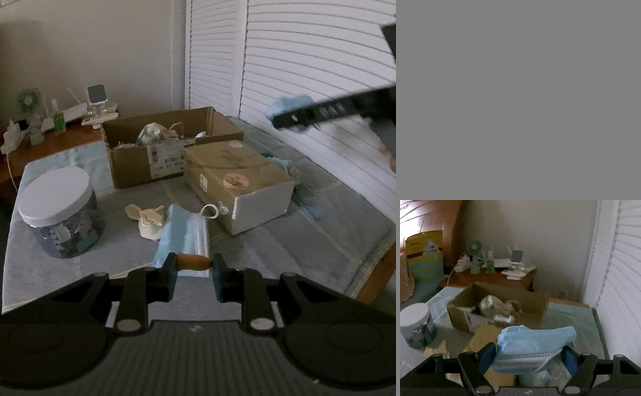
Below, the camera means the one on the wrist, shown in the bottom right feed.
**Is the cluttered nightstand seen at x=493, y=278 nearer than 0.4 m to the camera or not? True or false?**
False.

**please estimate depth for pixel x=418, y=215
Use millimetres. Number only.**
890

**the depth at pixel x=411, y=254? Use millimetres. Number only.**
695

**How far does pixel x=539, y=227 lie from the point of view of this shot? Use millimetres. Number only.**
887

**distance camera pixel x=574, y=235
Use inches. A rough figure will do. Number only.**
34

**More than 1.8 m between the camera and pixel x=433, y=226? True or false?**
False.

